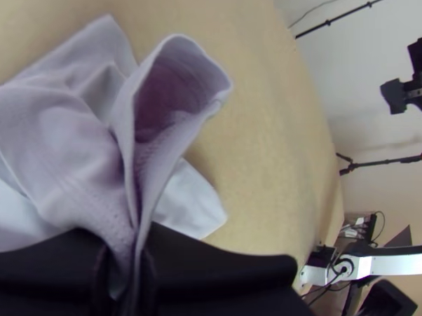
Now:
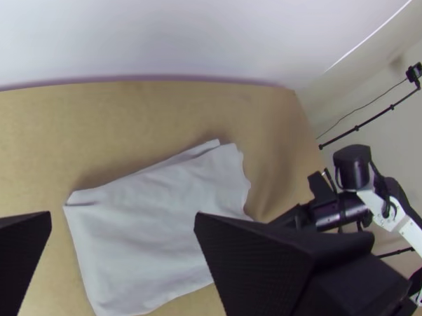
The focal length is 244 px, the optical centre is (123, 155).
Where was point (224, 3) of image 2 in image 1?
out of view
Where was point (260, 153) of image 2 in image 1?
[208, 39]
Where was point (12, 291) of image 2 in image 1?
on the gripper
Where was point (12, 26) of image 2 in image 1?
out of view
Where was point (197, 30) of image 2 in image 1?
out of view
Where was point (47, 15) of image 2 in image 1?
out of view
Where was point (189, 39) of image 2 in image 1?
out of view
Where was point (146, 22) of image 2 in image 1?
out of view
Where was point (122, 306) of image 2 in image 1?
out of view
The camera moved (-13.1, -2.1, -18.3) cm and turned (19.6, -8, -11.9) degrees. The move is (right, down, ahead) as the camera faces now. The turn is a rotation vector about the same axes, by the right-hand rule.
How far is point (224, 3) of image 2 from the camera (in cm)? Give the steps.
Same point in image 1: out of view, so can't triangulate
Depth by eye ≈ 31.0 cm
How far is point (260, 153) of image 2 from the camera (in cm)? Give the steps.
Same point in image 1: (208, 39)
Lens distortion: too large to triangulate
Depth by eye ≈ 49.4 cm
